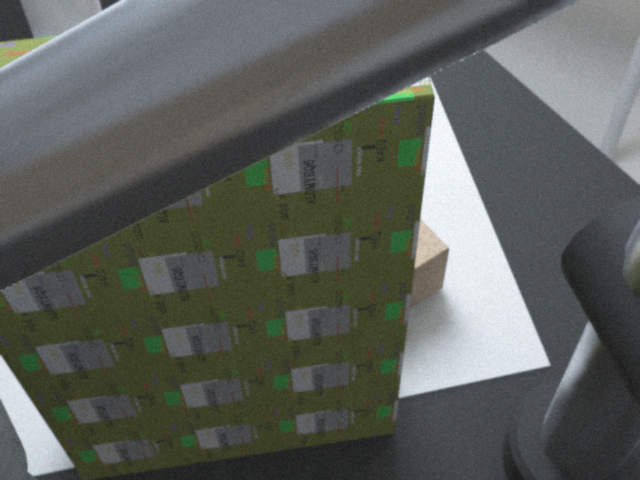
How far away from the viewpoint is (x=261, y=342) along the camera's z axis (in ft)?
1.392

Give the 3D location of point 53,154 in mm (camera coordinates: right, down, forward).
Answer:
(-59, -19, 194)

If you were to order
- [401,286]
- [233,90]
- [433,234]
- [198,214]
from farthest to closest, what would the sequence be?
[433,234]
[401,286]
[198,214]
[233,90]

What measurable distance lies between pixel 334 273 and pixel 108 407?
153 mm

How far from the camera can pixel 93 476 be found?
52.4 centimetres

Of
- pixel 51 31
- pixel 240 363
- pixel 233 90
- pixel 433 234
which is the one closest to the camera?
pixel 233 90

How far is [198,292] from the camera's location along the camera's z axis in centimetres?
38.1

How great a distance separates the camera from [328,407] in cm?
49.6

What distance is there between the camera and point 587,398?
0.424 metres

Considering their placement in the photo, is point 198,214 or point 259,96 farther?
point 198,214

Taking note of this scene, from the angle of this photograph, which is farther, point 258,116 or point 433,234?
point 433,234

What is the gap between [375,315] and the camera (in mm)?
420

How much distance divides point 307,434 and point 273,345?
0.374 ft

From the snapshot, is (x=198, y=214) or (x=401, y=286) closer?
(x=198, y=214)

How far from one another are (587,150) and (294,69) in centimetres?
53.1

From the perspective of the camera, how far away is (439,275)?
582 mm

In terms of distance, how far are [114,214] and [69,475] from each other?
372 mm

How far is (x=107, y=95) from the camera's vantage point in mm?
190

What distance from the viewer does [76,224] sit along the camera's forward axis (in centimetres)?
20.4

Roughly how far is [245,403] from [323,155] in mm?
200

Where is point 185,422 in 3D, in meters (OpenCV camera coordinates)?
(-0.074, 0.100, 0.483)

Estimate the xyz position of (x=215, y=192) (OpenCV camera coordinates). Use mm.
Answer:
(-39, -18, 328)

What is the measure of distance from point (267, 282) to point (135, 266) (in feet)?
0.191
